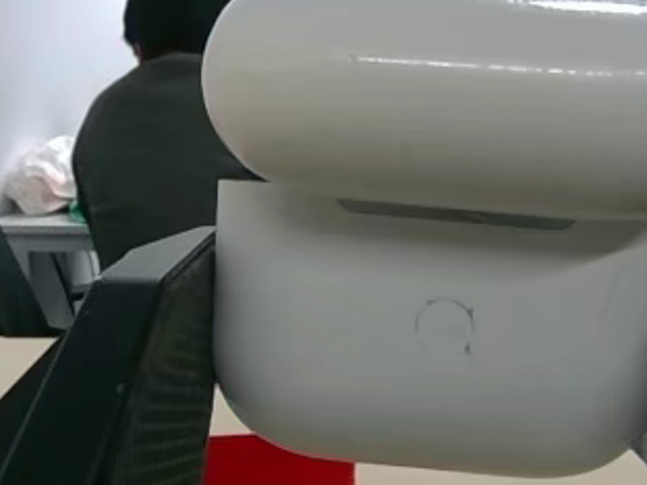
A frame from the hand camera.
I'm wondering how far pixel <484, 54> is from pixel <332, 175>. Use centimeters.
1.8
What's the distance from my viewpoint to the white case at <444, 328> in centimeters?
8.5
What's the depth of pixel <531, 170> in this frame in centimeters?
7.5
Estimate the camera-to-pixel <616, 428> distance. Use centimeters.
8.4
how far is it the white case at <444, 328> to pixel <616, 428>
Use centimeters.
2.1
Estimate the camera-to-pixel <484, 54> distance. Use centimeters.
7.4
